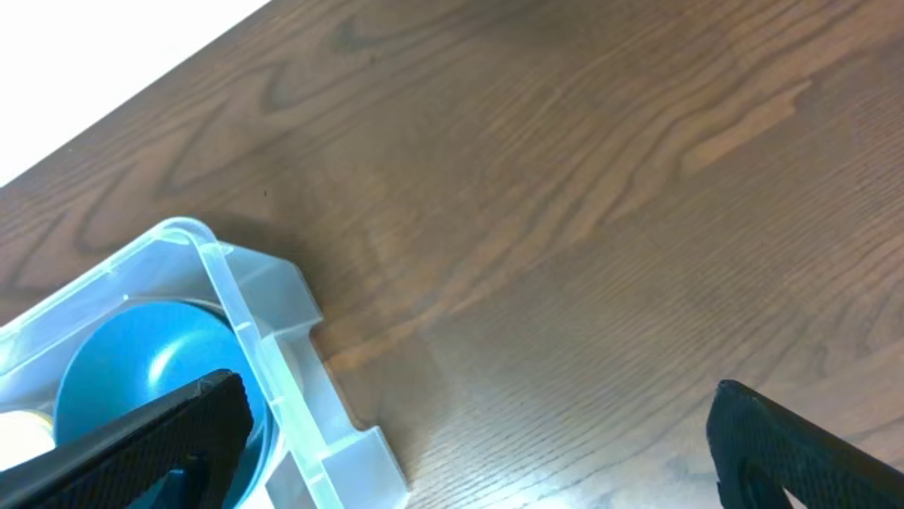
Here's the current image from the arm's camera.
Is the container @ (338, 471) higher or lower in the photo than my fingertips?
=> Lower.
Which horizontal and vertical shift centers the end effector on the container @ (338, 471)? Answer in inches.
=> Left 3.4 inches, then down 7.6 inches.
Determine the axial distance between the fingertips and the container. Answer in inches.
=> About 5.8 inches.
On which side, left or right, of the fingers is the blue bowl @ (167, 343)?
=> Left.
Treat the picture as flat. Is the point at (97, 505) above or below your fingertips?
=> Below.
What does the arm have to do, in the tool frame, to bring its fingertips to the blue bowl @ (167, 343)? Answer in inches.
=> Left 9.9 inches, then down 6.6 inches, then forward 9.7 inches.
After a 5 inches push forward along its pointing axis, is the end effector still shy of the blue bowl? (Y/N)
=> Y.
